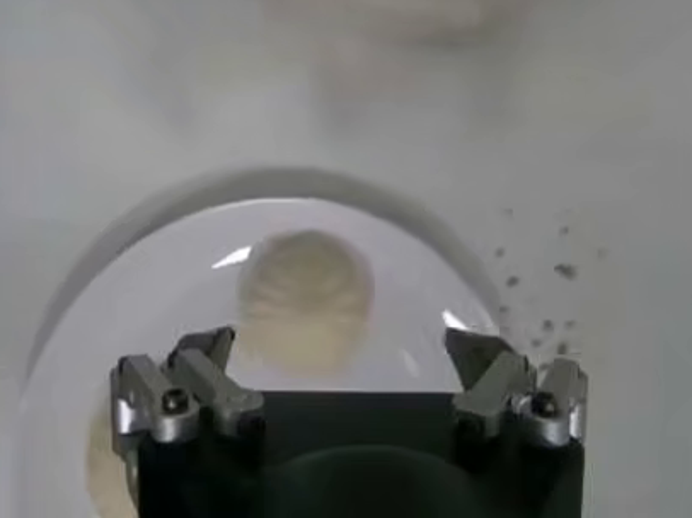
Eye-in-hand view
From where the picture was taken, the bun is about 34 cm away.
The true width of the bun is 8 cm.
